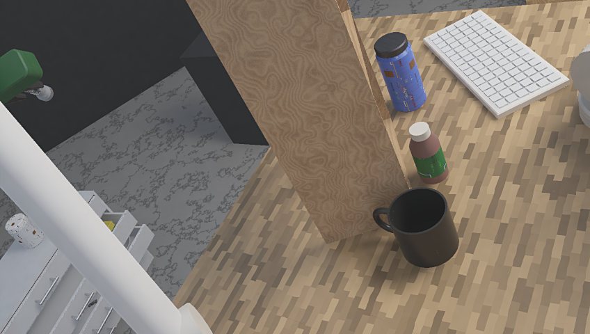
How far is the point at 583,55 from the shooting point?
2.679 ft

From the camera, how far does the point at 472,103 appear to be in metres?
1.04

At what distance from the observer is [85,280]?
205.6cm

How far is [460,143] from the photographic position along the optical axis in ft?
3.22

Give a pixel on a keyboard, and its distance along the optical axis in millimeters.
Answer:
(495,64), 1061 millimeters

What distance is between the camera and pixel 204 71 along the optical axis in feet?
8.31

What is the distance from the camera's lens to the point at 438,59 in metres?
1.16

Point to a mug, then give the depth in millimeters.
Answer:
(420, 218), 886 millimeters

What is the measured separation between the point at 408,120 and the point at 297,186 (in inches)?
12.49

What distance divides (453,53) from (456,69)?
4.5cm

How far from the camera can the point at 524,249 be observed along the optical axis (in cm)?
79.9

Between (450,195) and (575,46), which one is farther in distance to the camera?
(575,46)

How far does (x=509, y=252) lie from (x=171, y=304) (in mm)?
454

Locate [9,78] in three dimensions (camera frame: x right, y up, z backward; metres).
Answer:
(-0.400, 0.123, -0.827)

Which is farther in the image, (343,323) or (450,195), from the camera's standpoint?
(450,195)

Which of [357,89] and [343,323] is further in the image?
[343,323]

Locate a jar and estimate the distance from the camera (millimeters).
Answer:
(400, 72), 1020 millimeters

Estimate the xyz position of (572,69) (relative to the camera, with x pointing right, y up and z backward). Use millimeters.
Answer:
(399, 140, -850)

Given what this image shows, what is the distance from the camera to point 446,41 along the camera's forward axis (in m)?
1.17

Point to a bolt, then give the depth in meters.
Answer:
(42,93), 0.949 meters

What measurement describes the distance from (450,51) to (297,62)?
1.722 ft
